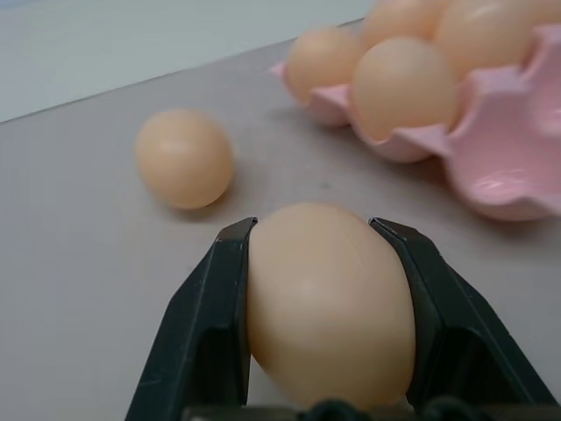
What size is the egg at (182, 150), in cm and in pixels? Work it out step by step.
True span ≈ 4.0 cm
Opposite edges: (175, 109), (194, 208)
Span in pixels = √((194 − 175)² + (208 − 109)²) = 101 px
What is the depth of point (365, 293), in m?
0.066
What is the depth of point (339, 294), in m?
0.065
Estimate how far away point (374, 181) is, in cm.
14.2
